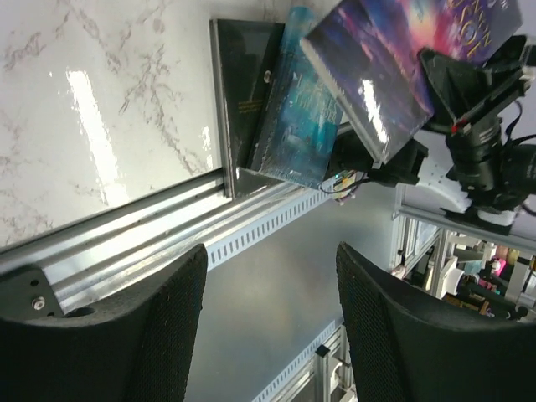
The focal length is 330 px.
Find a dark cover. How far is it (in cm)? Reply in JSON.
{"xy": [244, 45], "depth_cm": 39.1}
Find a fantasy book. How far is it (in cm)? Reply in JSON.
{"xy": [363, 48], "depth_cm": 29.8}
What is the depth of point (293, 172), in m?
0.471
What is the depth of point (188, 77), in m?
0.367
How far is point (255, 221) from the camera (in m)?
0.506
